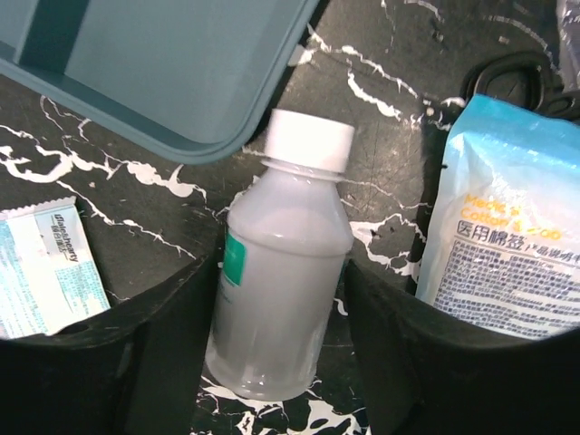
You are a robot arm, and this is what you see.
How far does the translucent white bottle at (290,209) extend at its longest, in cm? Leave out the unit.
9.7
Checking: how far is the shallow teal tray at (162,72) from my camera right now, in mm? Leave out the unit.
137
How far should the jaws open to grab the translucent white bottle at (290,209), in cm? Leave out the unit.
4.0
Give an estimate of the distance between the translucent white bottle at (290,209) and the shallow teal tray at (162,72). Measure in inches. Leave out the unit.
3.0
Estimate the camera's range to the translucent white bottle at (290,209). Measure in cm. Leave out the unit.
11.1
